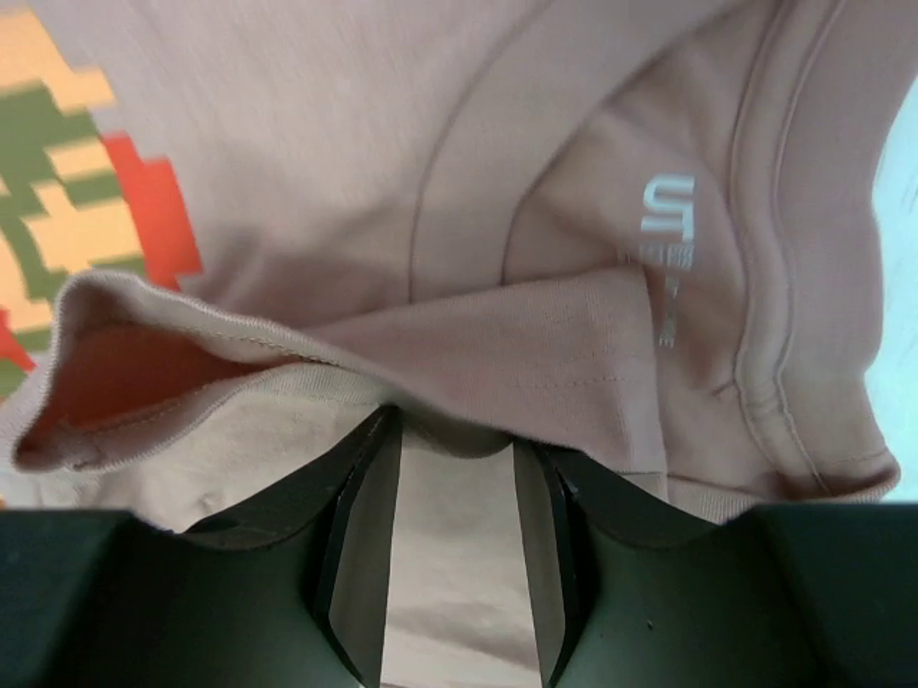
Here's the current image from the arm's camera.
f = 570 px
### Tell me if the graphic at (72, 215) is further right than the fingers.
no

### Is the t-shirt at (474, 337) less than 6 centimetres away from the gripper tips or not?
yes

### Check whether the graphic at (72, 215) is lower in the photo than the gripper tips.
no

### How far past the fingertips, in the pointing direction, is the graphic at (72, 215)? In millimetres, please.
approx. 32 millimetres

